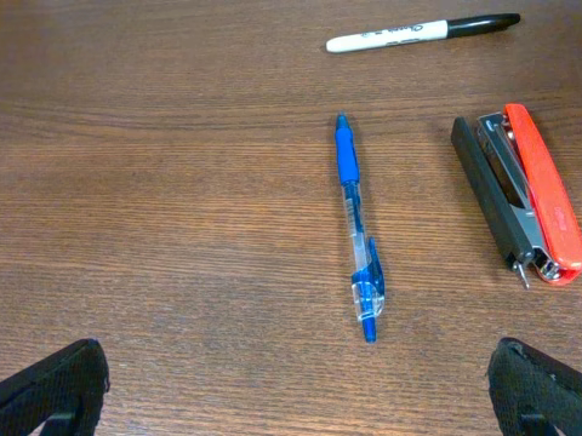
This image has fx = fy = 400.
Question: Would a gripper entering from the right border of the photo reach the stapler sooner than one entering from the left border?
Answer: yes

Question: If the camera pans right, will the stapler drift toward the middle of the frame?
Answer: yes

